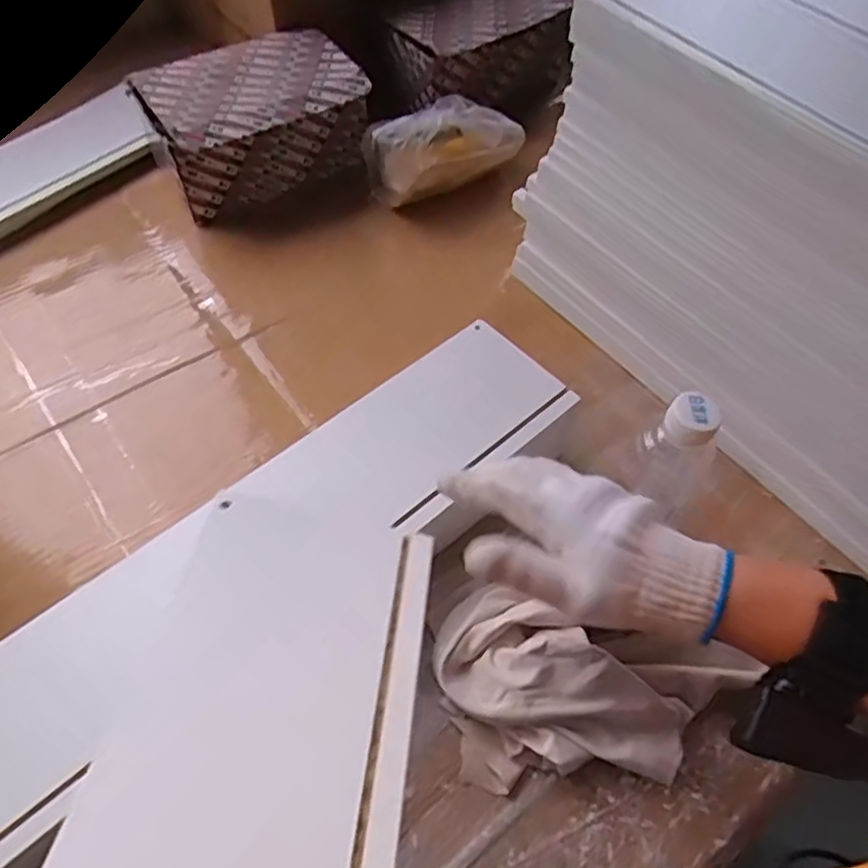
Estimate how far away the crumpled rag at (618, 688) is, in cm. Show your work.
Edges: (456, 602), (757, 680)
Actual size ≈ 22.1 cm
Size in pixels = √((757 - 456)² + (680 - 602)²) = 311 px
Focal length ≈ 680 px
Depth = focal length · actual size / size in pixels = 680 · 22.1 / 311 = 48.3 cm
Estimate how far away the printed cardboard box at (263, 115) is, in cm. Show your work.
Edges: (166, 149), (364, 71)
Actual size ≈ 25.7 cm
Size in pixels = √((364 - 166)² + (149 - 71)²) = 213 px
Depth = focal length · actual size / size in pixels = 680 · 25.7 / 213 = 82.0 cm
